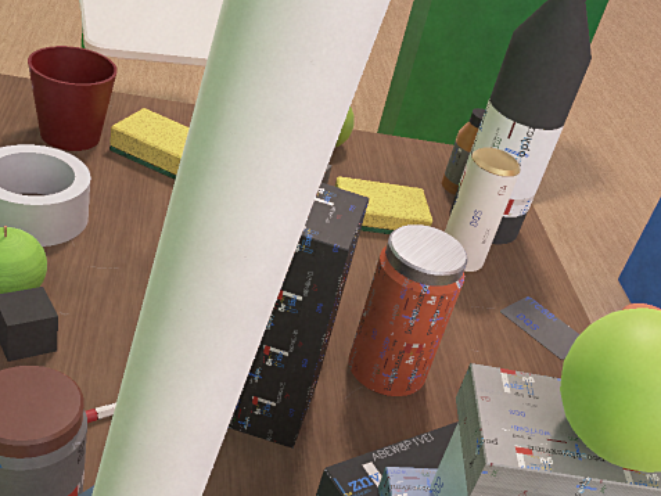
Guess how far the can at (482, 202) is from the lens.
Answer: About 89.1 cm
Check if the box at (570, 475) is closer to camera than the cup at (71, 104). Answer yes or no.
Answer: Yes
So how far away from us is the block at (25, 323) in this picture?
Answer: About 69.4 cm
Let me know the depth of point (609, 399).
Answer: About 39.1 cm
